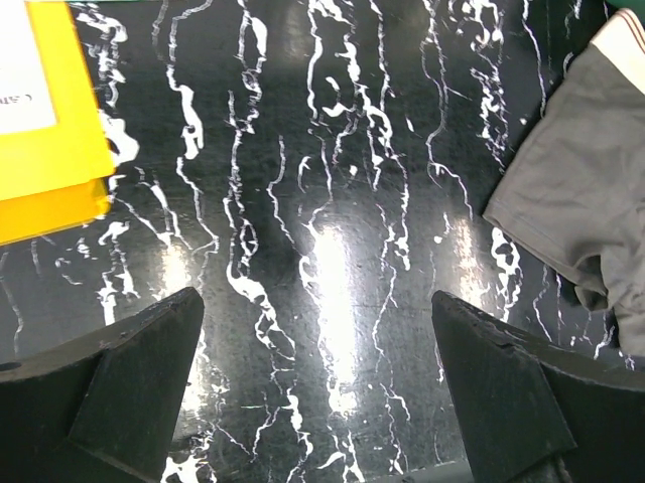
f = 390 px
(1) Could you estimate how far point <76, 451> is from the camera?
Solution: around 7.1 centimeters
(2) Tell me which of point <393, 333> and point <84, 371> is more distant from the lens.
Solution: point <393, 333>
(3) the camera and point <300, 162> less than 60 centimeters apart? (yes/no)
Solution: yes
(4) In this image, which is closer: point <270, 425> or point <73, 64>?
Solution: point <73, 64>
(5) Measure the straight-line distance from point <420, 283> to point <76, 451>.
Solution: around 28.2 centimeters
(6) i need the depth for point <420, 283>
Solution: around 32.4 centimeters
